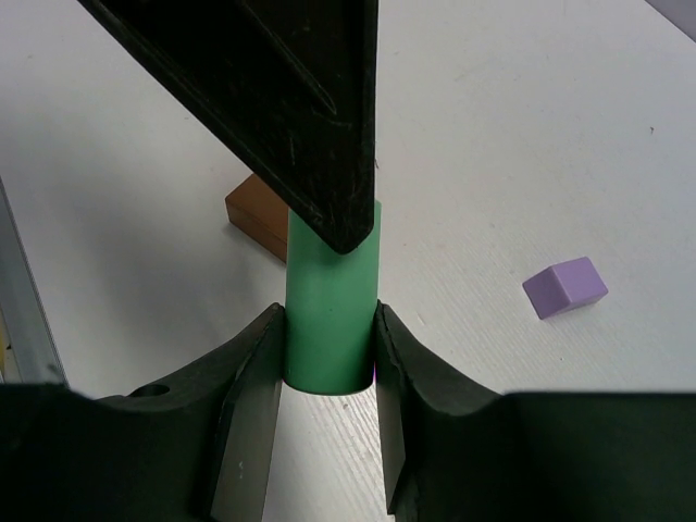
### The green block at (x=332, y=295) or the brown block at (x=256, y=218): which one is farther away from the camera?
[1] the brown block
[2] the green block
1

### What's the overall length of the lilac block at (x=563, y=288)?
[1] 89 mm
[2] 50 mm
2

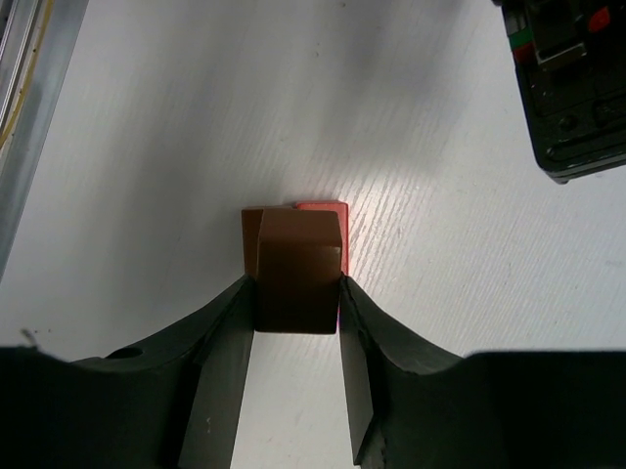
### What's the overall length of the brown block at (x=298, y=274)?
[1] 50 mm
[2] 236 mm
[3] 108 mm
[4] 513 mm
1

